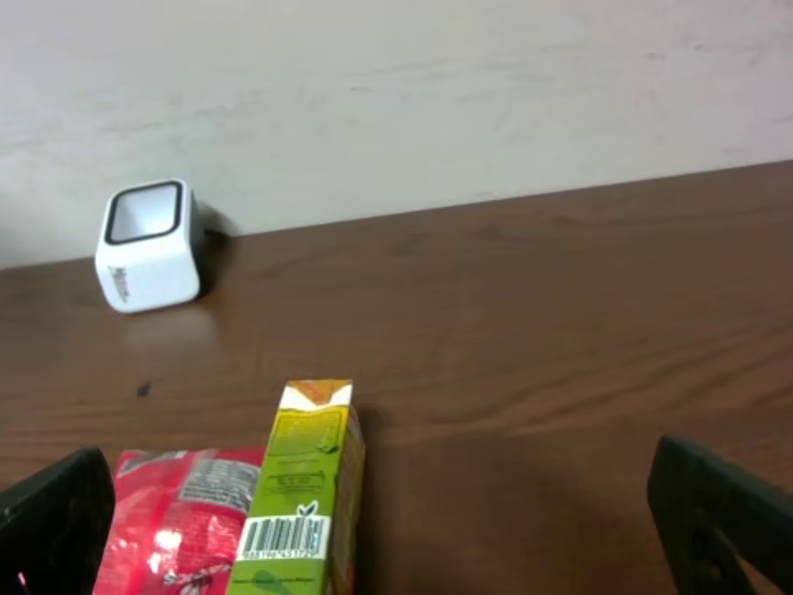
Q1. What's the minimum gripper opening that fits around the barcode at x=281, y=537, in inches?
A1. 0.6 inches

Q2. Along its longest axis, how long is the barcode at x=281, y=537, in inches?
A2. 1.4 inches

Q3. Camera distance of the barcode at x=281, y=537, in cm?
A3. 21.5 centimeters

